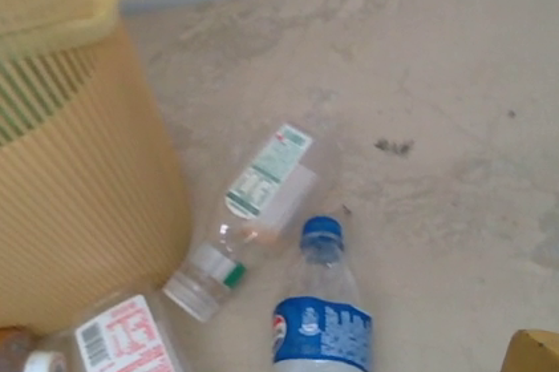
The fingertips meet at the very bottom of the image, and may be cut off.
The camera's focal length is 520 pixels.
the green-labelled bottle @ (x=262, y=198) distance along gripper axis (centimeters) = 25
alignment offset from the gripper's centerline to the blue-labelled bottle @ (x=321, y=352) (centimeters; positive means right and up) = [+5, -17]
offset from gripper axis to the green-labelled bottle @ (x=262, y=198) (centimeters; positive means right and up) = [+1, -11]
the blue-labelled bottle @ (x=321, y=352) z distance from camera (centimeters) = 31
